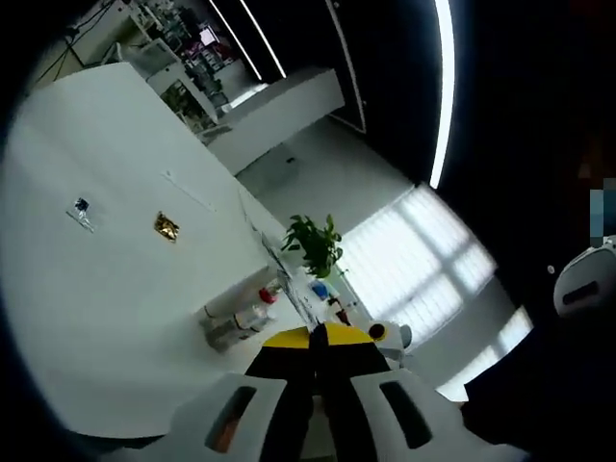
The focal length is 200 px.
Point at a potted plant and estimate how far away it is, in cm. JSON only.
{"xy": [318, 243], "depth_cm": 109.4}
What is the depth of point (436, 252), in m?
2.305
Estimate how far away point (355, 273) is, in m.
2.568
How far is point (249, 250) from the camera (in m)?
0.751
